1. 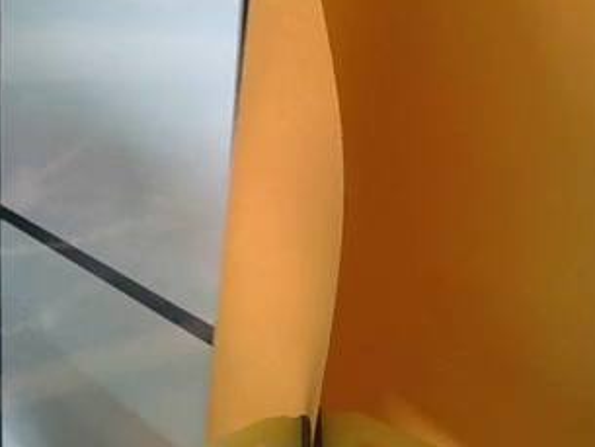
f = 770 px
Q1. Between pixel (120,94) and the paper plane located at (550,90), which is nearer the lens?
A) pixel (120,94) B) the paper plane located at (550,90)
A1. B)

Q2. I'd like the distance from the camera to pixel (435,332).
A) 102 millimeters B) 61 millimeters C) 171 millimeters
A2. A)

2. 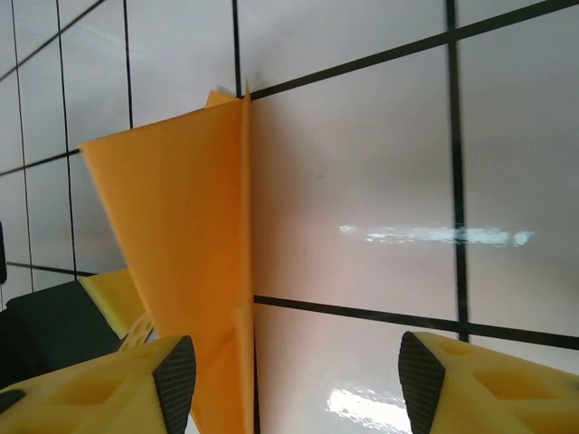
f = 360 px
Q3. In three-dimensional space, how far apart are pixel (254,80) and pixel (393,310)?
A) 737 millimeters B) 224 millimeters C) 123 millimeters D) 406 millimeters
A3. C)

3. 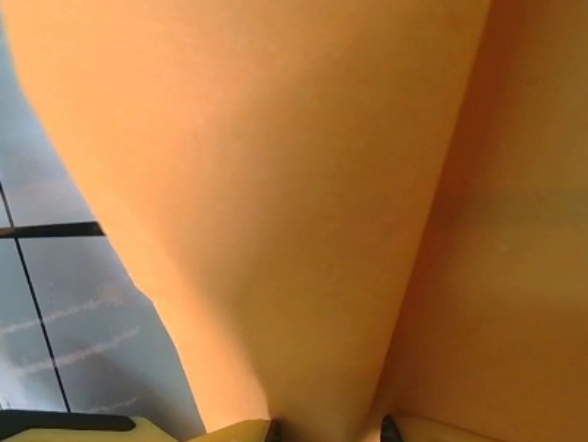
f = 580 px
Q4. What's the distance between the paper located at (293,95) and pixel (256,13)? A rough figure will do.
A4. 11 millimeters

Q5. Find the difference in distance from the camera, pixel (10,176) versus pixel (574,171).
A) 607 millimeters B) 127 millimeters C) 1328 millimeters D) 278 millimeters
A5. B)

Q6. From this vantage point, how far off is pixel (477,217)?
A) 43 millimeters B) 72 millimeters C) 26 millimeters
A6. B)

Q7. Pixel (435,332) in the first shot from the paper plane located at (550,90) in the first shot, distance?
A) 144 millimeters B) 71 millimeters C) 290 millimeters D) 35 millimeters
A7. D)

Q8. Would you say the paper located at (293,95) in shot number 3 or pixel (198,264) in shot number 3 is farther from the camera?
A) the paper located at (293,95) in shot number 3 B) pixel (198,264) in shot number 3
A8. B)

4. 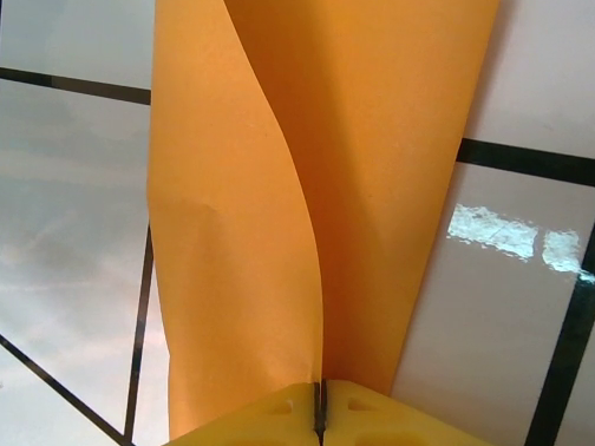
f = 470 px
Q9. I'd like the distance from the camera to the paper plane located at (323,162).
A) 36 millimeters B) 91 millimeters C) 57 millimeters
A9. B)

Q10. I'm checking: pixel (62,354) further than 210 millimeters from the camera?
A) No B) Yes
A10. A)

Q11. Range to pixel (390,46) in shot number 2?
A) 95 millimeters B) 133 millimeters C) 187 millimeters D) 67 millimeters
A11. B)

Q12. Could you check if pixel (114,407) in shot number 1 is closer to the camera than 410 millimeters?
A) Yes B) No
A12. A)

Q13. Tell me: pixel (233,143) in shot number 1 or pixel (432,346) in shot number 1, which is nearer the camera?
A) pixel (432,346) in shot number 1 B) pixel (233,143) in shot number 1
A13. A)

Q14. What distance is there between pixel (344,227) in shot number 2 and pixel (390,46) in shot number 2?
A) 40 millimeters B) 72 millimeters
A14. B)

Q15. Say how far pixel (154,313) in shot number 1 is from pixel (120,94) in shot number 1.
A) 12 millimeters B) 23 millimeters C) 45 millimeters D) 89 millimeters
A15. C)

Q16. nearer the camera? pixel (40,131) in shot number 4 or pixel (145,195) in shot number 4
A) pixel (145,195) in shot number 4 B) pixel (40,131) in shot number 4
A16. A)

